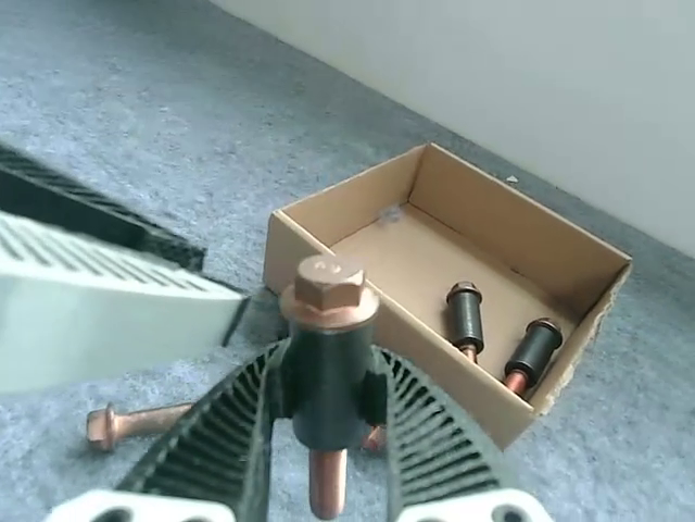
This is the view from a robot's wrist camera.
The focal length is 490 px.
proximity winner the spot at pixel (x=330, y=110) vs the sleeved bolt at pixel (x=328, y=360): The sleeved bolt at pixel (x=328, y=360)
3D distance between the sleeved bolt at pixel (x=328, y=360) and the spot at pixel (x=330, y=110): 41.1 cm
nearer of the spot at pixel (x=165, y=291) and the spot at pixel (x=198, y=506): The spot at pixel (x=198, y=506)
